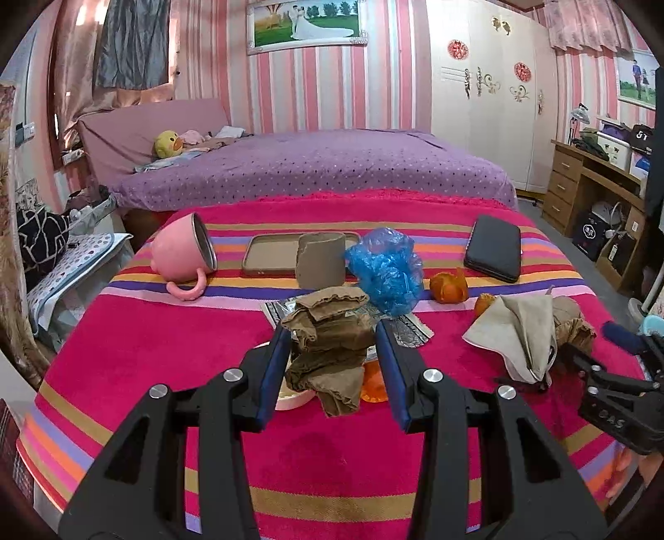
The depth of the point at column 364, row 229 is 0.364 m.
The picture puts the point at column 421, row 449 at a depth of 0.128 m.
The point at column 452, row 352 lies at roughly 0.191 m from the camera.
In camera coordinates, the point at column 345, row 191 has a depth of 0.982 m.
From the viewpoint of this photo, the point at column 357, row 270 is 0.228 m away.
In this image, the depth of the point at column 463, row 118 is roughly 1.861 m.
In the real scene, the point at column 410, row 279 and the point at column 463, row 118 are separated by 2.438 m, point to point.
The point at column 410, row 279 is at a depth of 0.206 m.
